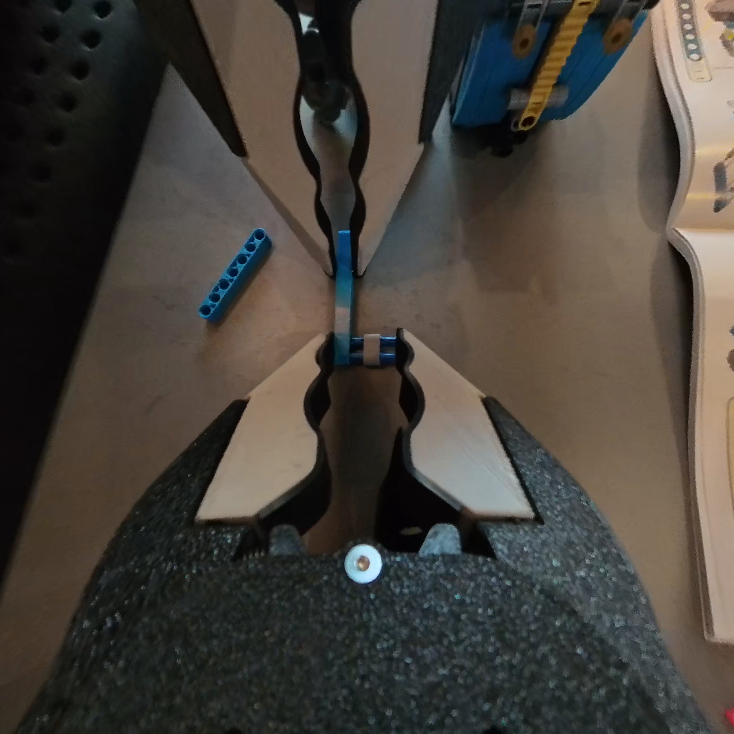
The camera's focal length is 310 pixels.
How far is the open booklet near x=711, y=317 away from the yellow toothed rack near x=552, y=51? Answer in a sentence.
The distance is about 5.1 in.
is the camera less than 10 in away from the table near x=516, y=278
yes
Does the open booklet near x=711, y=317 sit beyond the 10 in mark from the camera?
no
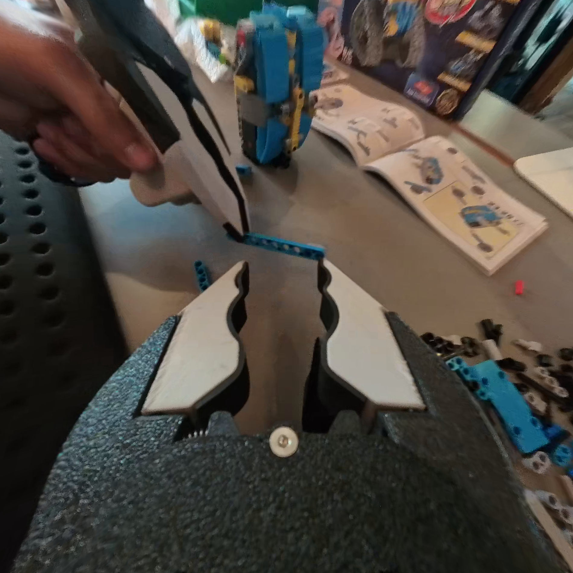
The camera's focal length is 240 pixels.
How far is the printed box near x=436, y=44 away from the open instruction booklet near x=436, y=191? Answer in a sentence.
The distance is about 9.6 in.
is the camera less than 28 in away from the printed box near x=436, y=44
yes
Does the open instruction booklet near x=436, y=191 sit beyond the 20 in mark from the camera?
no
